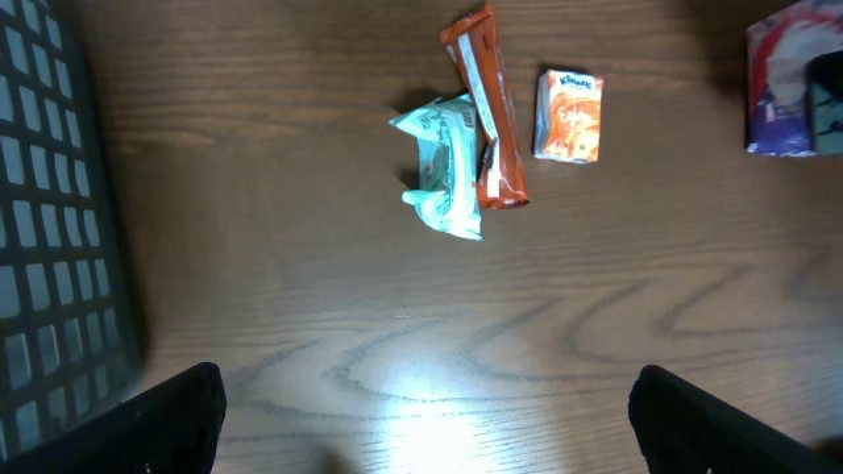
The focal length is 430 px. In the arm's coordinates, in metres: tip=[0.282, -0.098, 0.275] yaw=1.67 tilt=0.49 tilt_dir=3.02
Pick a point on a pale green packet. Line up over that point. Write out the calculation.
Pale green packet: at (440, 123)
Going straight down, the gripper lands at: (385, 284)
Offset right in the image ~ 0.039 m
Offset up in the image ~ 0.130 m
Image right, in the arm's axes = (cos(yaw), sin(yaw)) = (cos(1.67), sin(1.67)) = (-0.099, 0.995)
Image up, in the arm's axes = (-sin(yaw), cos(yaw)) = (-0.995, -0.099)
Move = offset right * image right + offset up * image up = 0.039 * (-0.099, 0.995) + 0.130 * (-0.995, -0.099) = (-0.133, 0.026) m
Goal = tip + move = (0.282, -0.098) + (-0.133, 0.026) = (0.149, -0.072) m
Length of the move = sqrt((-0.133)**2 + 0.026**2) = 0.136 m
Lined up before the move (within 0.02 m)? 0.136 >= 0.02, so no
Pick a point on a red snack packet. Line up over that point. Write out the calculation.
Red snack packet: at (469, 37)
Going straight down, the gripper lands at: (385, 284)
Offset right in the image ~ 0.067 m
Offset up in the image ~ 0.212 m
Image right, in the arm's axes = (cos(yaw), sin(yaw)) = (cos(1.67), sin(1.67)) = (-0.099, 0.995)
Image up, in the arm's axes = (-sin(yaw), cos(yaw)) = (-0.995, -0.099)
Move = offset right * image right + offset up * image up = 0.067 * (-0.099, 0.995) + 0.212 * (-0.995, -0.099) = (-0.218, 0.046) m
Goal = tip + move = (0.282, -0.098) + (-0.218, 0.046) = (0.064, -0.052) m
Length of the move = sqrt((-0.218)**2 + 0.046**2) = 0.223 m
Lined up before the move (within 0.02 m)? 0.223 >= 0.02, so no
